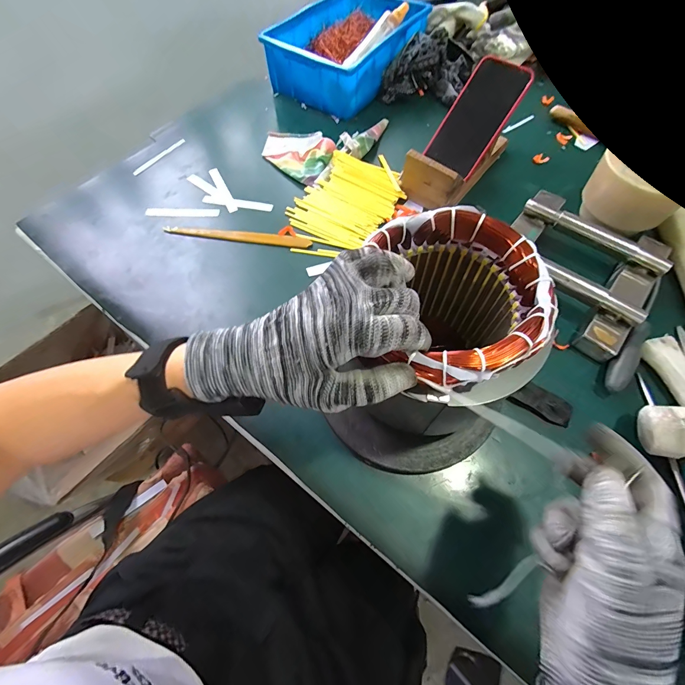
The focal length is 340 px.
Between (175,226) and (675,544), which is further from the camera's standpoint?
(175,226)

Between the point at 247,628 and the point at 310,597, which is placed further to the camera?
the point at 310,597

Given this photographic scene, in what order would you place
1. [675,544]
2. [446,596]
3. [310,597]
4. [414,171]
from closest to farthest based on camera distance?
[675,544]
[446,596]
[310,597]
[414,171]

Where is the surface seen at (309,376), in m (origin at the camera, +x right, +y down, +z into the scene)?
(-0.020, 0.020, 0.201)

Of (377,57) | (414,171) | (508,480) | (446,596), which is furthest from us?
(377,57)

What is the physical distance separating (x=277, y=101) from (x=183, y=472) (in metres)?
0.709

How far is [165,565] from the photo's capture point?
0.394 meters

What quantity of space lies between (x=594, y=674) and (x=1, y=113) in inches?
66.38

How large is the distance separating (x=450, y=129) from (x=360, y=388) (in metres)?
0.477

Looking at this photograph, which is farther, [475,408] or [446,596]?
[446,596]

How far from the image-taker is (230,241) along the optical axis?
47.0cm

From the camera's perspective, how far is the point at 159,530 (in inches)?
19.28

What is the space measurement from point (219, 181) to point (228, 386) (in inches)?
17.34

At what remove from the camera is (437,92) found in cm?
63.0

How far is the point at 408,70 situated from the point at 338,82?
14.1 cm

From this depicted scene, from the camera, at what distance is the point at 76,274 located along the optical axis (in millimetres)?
450

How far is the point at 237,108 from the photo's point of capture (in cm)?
64.3

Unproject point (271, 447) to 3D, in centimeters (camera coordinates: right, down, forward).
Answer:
(-7.5, 11.0, 35.1)

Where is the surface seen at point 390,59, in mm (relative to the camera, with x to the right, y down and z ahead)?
(88, -525, 622)

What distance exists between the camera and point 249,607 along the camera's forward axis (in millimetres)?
374

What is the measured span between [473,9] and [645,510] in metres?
0.928

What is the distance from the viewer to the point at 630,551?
0.531 feet

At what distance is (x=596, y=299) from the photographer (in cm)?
37.7
